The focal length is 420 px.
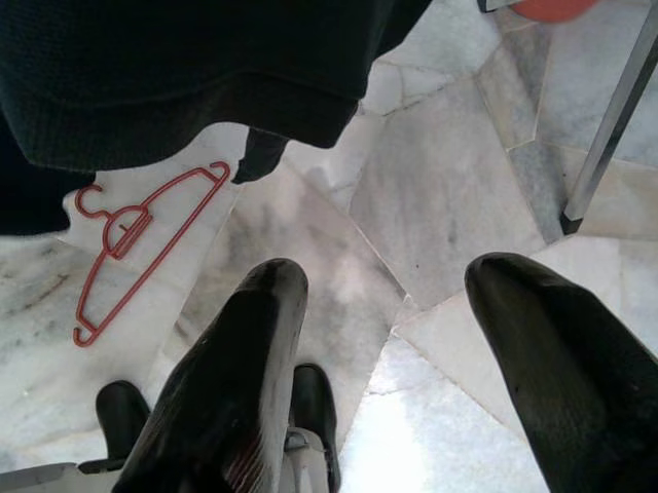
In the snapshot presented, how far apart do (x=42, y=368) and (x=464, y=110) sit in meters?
0.787

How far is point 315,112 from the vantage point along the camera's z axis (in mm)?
149

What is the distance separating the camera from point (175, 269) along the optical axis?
66.0 cm

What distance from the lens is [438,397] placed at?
2.087ft

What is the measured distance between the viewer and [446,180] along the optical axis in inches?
26.90

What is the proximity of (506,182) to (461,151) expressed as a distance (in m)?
0.089

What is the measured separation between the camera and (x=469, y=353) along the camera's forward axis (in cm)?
64.5

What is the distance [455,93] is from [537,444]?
715 mm

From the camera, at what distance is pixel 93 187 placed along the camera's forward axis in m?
0.670

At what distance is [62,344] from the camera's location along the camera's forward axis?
0.644 m

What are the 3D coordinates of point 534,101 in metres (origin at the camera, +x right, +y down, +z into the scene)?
(0.345, -0.243, 0.704)

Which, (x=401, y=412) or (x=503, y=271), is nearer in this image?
(x=503, y=271)

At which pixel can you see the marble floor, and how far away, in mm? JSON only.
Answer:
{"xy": [411, 195], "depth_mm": 679}

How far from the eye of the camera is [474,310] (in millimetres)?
104

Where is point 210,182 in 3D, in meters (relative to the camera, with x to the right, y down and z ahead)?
(-0.194, -0.101, 0.678)

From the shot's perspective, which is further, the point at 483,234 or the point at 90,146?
the point at 483,234

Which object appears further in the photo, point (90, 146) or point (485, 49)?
point (485, 49)

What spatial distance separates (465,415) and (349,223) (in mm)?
343
